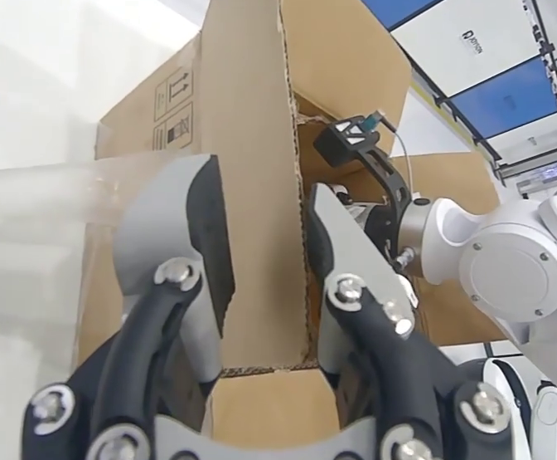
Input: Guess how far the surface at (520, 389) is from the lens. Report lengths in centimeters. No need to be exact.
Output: It's roughly 217 centimeters from the lens.
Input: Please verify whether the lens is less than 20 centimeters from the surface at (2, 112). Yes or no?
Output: no
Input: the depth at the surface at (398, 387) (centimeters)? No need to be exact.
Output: Around 7 centimeters.
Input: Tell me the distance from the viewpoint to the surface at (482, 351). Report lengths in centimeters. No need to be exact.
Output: Estimated at 294 centimeters.
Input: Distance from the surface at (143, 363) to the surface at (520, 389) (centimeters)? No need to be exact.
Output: About 260 centimeters, straight-line.
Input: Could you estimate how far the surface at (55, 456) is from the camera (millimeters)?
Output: The surface at (55, 456) sits about 67 millimeters away.
